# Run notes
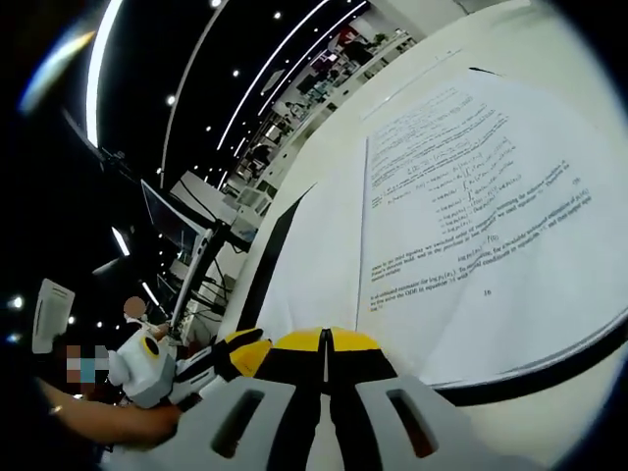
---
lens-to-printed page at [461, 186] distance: 0.1m.
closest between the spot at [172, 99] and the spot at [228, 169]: The spot at [172, 99].
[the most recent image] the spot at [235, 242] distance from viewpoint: 0.7m.
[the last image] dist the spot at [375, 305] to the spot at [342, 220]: 0.1m.
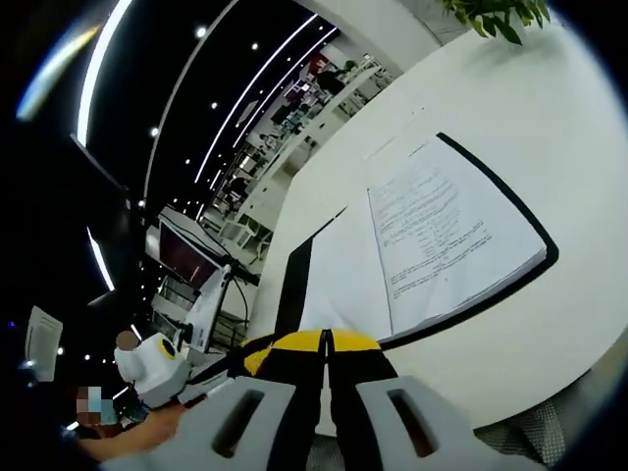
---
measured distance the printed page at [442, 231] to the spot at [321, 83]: 4.7m.
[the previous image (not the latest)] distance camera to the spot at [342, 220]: 0.2m.
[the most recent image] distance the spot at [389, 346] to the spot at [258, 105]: 7.1m.
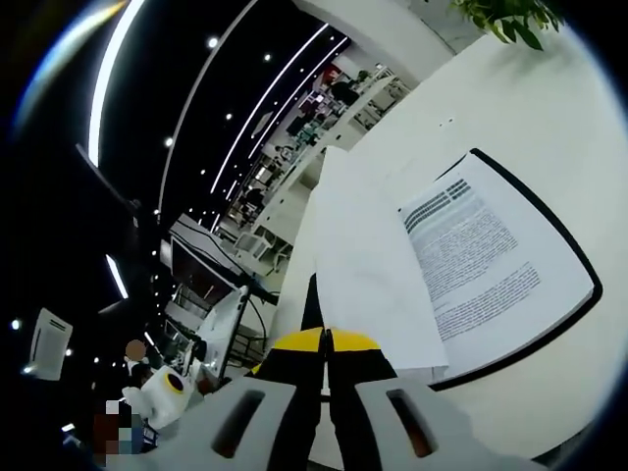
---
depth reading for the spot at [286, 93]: 5.3m.
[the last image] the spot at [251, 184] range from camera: 5.7m.
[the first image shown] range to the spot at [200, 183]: 4.3m.
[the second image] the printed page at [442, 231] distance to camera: 0.2m.
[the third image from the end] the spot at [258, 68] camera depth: 3.5m.
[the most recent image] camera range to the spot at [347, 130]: 2.1m.
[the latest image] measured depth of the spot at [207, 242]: 4.4m.
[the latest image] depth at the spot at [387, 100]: 3.8m.
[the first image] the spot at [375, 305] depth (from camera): 0.1m.
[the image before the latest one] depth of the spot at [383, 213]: 0.3m.
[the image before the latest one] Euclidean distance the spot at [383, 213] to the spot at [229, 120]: 5.7m.
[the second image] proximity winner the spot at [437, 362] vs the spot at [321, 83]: The spot at [437, 362].
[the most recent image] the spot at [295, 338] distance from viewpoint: 0.1m.
